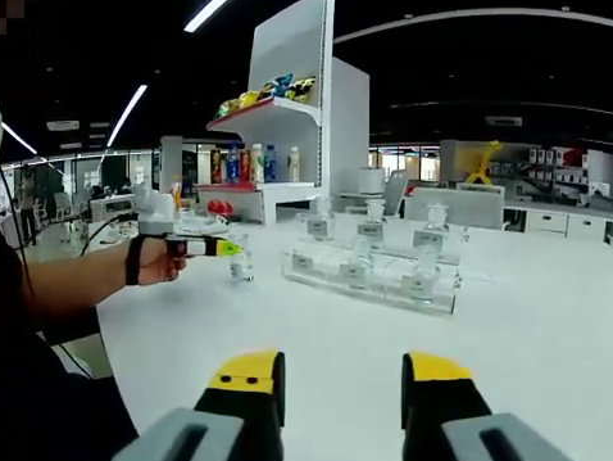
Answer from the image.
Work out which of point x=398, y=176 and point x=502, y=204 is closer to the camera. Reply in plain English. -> The closer one is point x=502, y=204.
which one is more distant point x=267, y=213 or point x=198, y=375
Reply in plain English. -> Point x=267, y=213, it's more distant.
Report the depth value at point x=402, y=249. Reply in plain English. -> Somewhere near 42.9 cm.
